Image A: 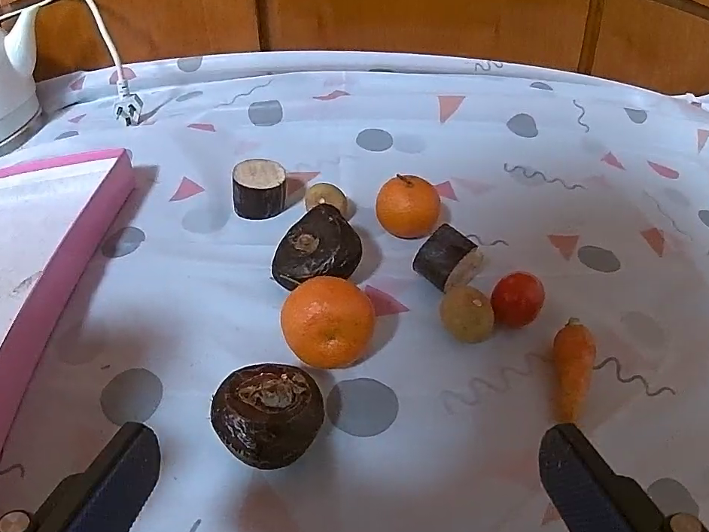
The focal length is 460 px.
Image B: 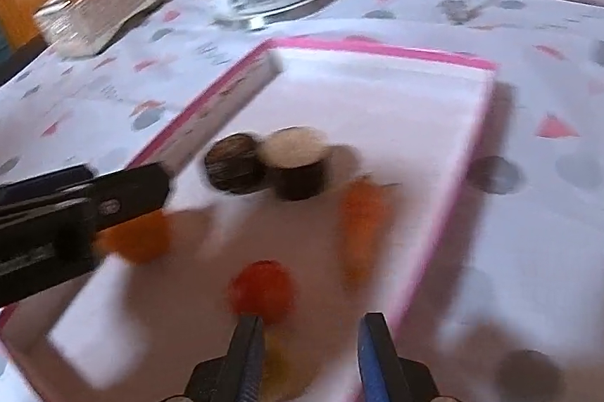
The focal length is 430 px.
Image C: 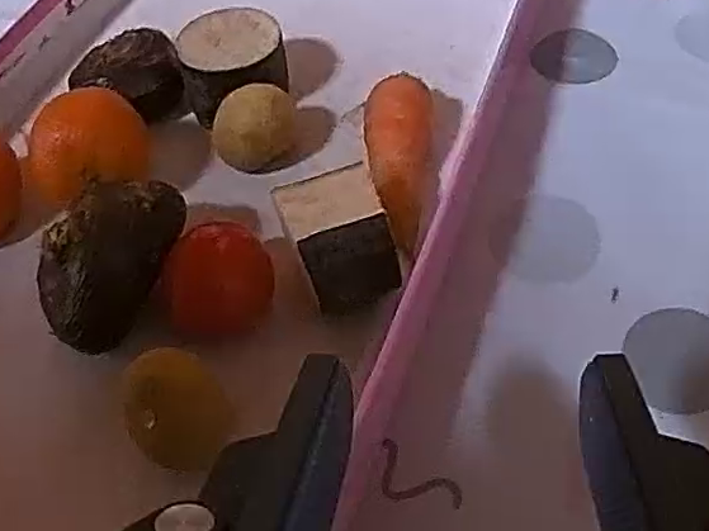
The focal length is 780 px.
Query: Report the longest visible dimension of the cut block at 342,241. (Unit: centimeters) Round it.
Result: 4cm
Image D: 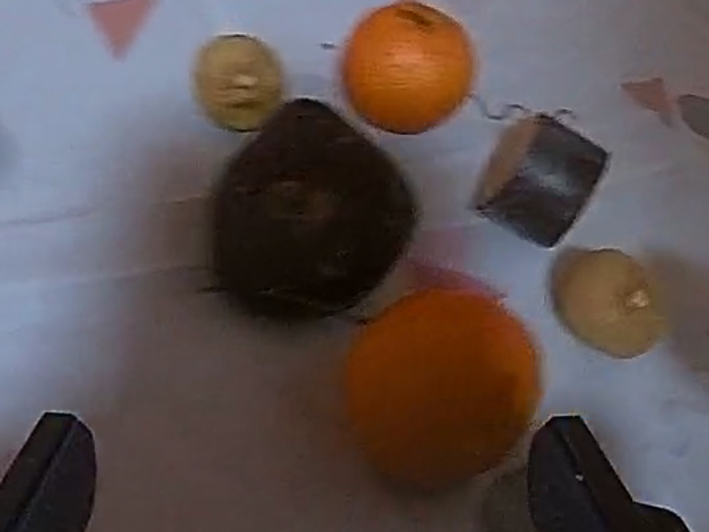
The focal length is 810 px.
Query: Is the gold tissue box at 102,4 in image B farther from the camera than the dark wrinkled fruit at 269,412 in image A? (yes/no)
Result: Yes
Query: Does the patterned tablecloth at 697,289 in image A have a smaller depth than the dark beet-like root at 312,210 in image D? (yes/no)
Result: No
